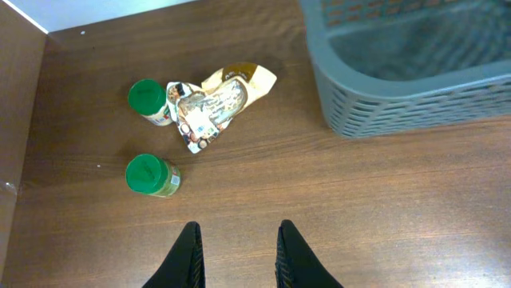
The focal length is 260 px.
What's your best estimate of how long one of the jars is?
roughly 99 mm

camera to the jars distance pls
roughly 434 mm

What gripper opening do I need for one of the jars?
roughly 64 mm

